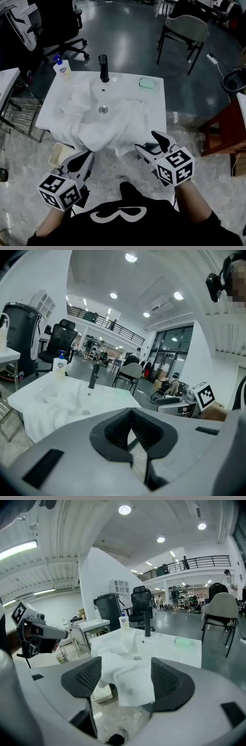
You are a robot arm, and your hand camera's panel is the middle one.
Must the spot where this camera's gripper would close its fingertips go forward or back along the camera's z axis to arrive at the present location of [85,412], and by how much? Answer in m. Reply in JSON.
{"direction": "forward", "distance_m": 0.216}

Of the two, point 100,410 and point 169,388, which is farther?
point 169,388

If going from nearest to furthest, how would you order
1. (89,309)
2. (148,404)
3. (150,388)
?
(148,404), (150,388), (89,309)

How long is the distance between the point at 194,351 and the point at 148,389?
9.750 ft

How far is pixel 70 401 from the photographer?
345 mm

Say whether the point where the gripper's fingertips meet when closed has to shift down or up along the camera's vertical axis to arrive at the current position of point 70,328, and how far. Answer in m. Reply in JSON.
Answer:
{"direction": "up", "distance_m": 0.962}

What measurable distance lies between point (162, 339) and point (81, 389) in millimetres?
6354

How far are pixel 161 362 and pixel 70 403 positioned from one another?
5353mm

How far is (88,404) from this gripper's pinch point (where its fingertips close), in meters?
0.378

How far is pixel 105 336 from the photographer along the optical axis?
18.866 feet

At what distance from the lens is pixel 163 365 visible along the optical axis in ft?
14.863

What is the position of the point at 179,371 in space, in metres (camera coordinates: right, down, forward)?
(3.123, -0.060, 3.398)

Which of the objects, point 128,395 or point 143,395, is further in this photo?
point 143,395

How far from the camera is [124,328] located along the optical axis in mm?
5927

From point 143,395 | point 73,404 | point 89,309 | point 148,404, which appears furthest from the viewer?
point 89,309

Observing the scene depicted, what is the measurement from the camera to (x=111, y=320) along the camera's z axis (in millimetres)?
5681

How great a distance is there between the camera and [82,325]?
4.789 meters

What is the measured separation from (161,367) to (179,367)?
1.283 m

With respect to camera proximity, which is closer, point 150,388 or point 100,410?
point 100,410

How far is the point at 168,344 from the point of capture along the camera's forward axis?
444.0 cm

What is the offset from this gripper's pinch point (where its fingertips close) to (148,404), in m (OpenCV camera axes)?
(0.676, 0.836, 1.754)

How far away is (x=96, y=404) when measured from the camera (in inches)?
16.29

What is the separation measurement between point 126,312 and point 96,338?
3443 mm

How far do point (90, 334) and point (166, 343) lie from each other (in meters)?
6.097

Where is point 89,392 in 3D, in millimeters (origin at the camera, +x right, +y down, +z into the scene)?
(-236, 131, 477)

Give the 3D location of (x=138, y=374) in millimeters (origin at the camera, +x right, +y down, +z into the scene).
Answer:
(304, 34, 1438)

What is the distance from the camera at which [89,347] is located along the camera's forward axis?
494.0cm
